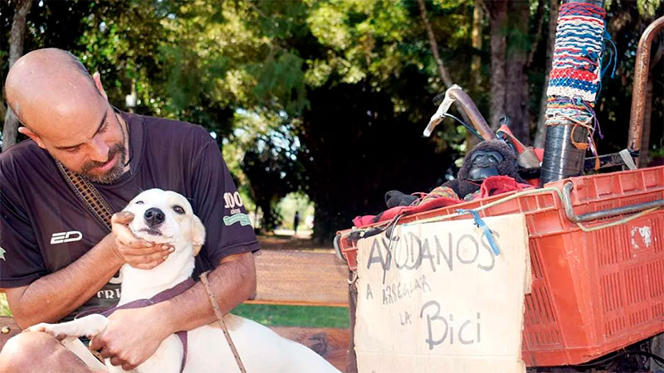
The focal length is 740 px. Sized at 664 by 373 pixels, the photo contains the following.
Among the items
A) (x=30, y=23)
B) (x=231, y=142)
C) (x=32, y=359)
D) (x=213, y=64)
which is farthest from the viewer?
(x=231, y=142)

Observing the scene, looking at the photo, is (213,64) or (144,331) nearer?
(144,331)

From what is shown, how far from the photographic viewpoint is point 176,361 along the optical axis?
2596 mm

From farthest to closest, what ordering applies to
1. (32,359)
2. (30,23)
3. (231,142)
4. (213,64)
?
(231,142), (213,64), (30,23), (32,359)

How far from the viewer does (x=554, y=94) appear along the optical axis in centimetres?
275

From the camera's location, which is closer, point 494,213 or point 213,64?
point 494,213

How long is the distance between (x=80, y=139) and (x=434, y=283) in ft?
4.39

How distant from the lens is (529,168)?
10.7ft

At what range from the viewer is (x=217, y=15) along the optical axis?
37.3 feet

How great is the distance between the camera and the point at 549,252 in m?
2.48

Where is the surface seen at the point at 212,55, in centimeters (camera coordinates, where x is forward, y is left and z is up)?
(1195, 192, 212)

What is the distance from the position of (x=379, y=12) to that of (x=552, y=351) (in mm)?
11567

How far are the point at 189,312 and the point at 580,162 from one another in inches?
60.7

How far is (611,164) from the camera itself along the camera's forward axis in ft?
10.3

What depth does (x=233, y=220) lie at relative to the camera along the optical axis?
277cm

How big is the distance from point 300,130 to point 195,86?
26.4ft

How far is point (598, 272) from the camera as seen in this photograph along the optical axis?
248cm

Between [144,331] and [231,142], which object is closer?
[144,331]

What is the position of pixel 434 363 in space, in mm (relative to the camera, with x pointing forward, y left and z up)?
(2480, -344, -594)

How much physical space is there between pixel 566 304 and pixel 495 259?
310mm

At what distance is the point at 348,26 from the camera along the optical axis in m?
15.1

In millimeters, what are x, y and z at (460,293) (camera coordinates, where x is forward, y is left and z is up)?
(2449, -424, -356)

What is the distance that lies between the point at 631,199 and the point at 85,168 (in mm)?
2012
